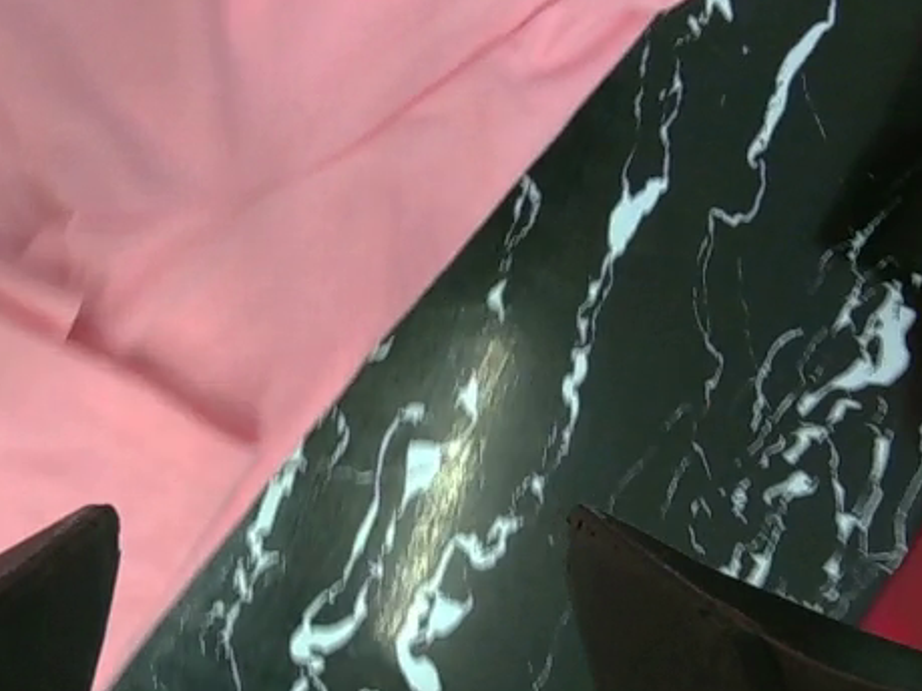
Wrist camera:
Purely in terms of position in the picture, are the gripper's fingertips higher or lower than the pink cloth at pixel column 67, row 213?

Lower

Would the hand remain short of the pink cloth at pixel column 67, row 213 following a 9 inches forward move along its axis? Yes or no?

No

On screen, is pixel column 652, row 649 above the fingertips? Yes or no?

No

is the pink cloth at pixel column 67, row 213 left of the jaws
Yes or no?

Yes

